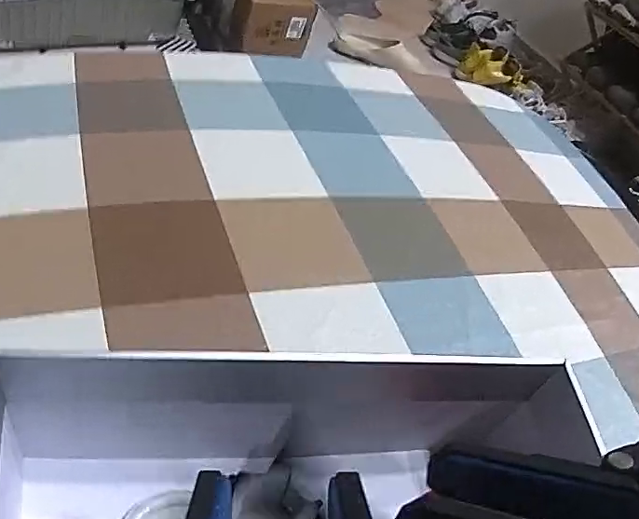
Is pixel (x=545, y=38) farther from the camera than pixel (x=405, y=54)? Answer yes or no.
=> Yes
Camera-to-pixel (x=634, y=18) range? (in cm)
=> 128 cm
At what distance from the camera does pixel (x=350, y=219) appear? (in cm)
=> 31 cm
Give me the range from the camera to pixel (x=312, y=433). (in cm)
=> 18 cm
In this image, which is closer: pixel (x=76, y=83) or pixel (x=175, y=6)?
=> Pixel (x=76, y=83)
Could you work out the distance between pixel (x=350, y=219) and pixel (x=175, y=6)? (in cm)
=> 113 cm
For the log: distance between pixel (x=76, y=83) and pixel (x=312, y=433)? (in cm)
=> 27 cm
